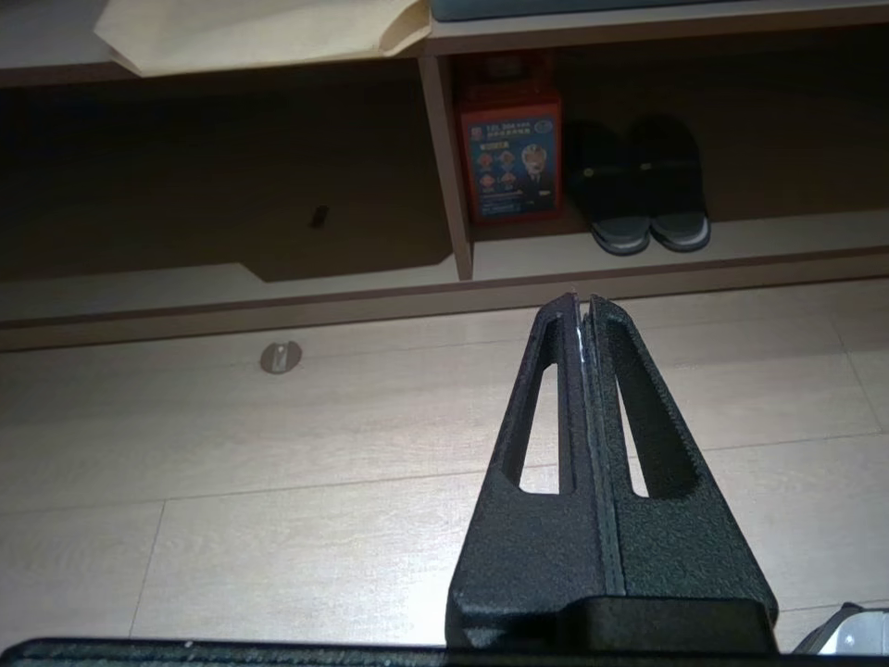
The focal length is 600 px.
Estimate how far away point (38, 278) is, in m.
0.87
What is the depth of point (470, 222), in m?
0.88
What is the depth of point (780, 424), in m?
0.79
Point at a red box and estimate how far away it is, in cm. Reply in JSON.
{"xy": [508, 107], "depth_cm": 75.2}
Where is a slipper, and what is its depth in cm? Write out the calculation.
Location: (598, 174)
Endpoints: (567, 196), (637, 178)
Apparent size = √((637 - 567)² + (196 - 178)²) = 72 px
Real size ≈ 10.8 cm
Depth = focal length × real size / apparent size = 600 × 10.8 / 72 = 90.0 cm
